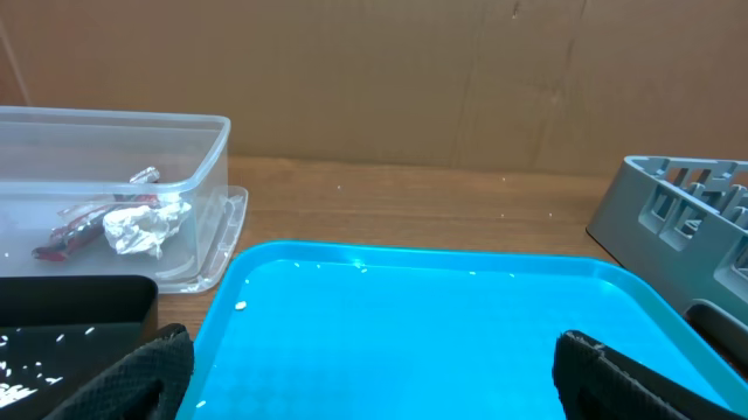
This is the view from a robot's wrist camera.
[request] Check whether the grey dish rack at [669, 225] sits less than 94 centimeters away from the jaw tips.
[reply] Yes.
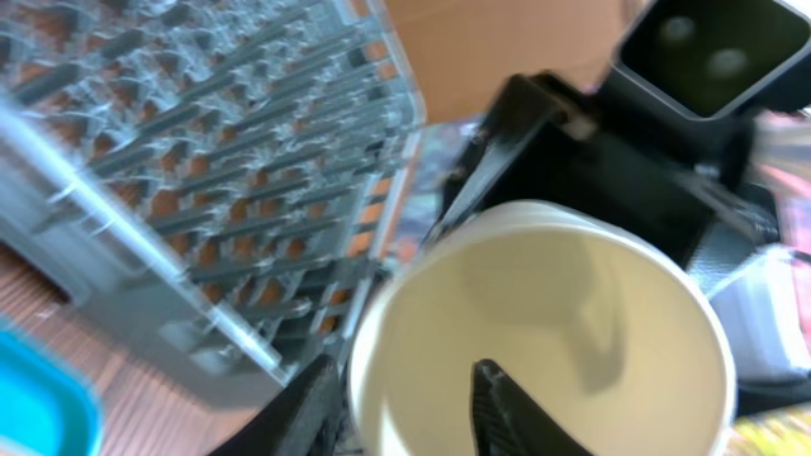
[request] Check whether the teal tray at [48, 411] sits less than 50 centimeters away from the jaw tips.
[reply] Yes.
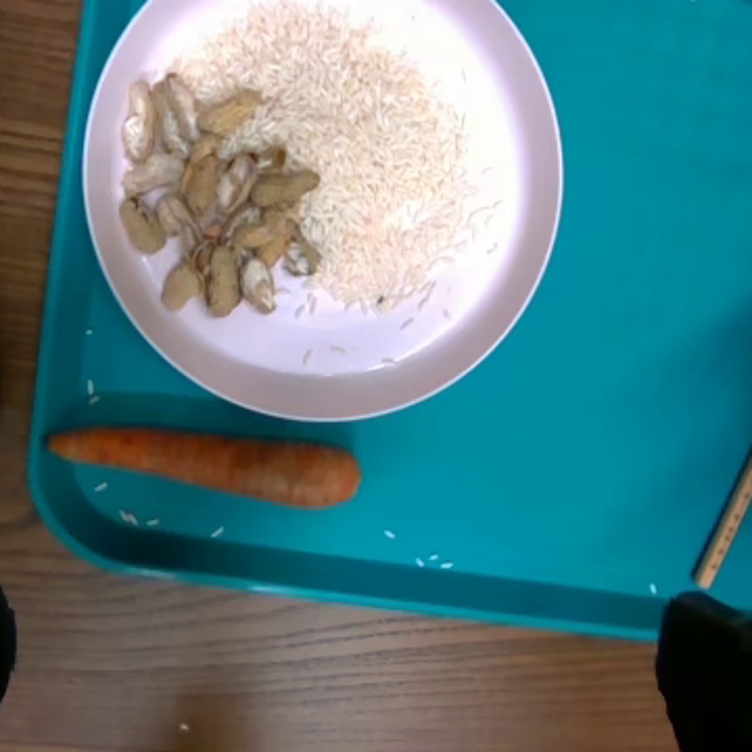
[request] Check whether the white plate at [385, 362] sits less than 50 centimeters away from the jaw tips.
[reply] Yes.
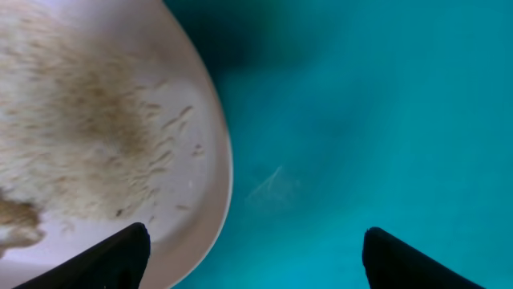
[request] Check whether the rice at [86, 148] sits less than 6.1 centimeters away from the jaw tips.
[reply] No.
